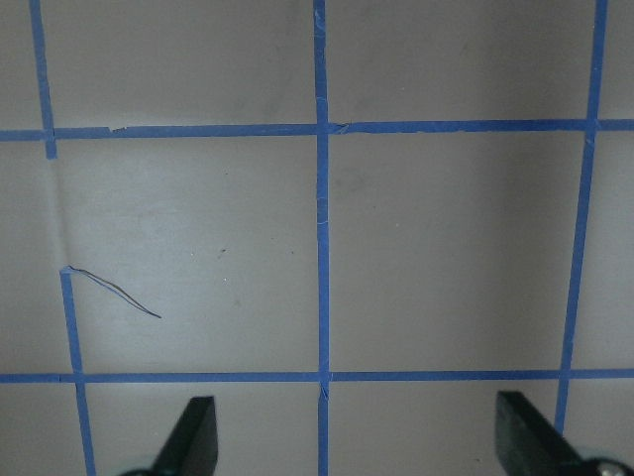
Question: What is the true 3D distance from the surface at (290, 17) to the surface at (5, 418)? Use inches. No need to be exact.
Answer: 19

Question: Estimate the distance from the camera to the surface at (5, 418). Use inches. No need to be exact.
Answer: 19

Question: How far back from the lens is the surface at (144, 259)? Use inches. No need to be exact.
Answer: 17

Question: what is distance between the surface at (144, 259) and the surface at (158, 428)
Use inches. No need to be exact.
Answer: 7

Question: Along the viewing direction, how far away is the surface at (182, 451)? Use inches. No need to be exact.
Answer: 4

